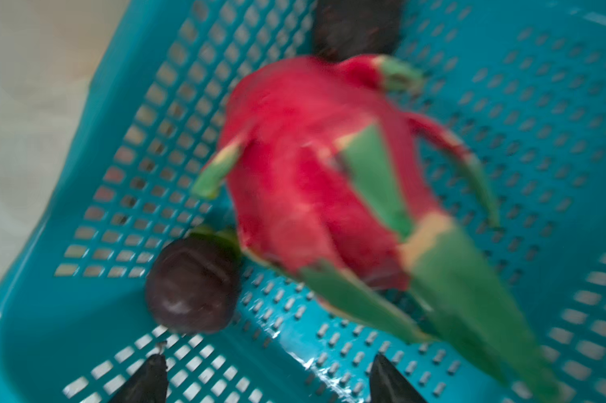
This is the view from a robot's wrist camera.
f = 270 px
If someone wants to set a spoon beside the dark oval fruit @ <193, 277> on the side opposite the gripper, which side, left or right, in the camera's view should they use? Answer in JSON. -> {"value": "left"}
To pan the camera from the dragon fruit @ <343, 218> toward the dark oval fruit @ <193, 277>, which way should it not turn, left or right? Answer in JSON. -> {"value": "right"}
